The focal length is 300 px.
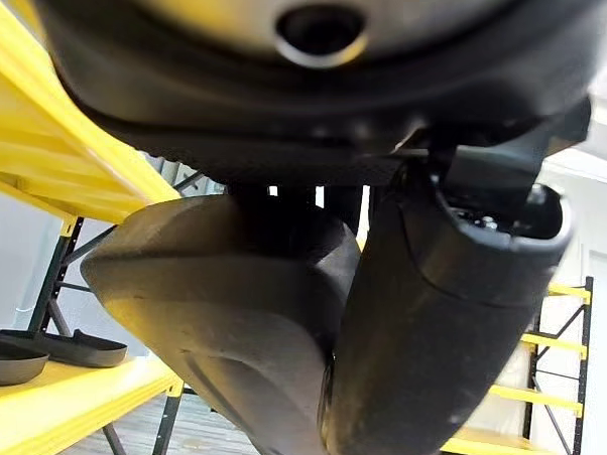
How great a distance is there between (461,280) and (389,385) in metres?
0.035

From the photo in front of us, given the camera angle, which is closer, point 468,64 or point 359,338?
point 468,64

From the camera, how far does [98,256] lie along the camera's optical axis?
4.42 inches

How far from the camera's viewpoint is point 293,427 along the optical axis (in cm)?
12.0

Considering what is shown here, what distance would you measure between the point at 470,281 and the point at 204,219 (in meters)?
0.084

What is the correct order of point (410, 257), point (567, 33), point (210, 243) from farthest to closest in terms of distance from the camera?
point (210, 243)
point (410, 257)
point (567, 33)

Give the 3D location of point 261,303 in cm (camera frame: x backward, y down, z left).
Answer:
(-8.9, 2.3, 1.2)

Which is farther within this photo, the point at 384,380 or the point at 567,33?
the point at 384,380

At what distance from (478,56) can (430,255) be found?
0.034 m

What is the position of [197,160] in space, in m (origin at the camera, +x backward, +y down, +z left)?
(-0.071, -0.015, 0.024)

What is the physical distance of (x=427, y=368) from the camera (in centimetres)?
6.7

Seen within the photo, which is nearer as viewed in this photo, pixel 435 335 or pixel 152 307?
pixel 435 335

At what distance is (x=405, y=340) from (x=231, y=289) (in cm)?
5.2

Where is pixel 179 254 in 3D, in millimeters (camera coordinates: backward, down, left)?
(-97, 9, 39)

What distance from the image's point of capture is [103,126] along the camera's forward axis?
6.4cm

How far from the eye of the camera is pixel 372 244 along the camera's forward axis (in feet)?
0.234

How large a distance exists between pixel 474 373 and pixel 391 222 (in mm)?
40

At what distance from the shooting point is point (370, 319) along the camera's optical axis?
72 millimetres

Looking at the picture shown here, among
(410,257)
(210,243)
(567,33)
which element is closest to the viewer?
(567,33)

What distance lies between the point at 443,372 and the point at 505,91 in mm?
58

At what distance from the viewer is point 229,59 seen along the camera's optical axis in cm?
5.1

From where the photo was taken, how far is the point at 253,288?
89mm

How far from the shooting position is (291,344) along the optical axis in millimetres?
92
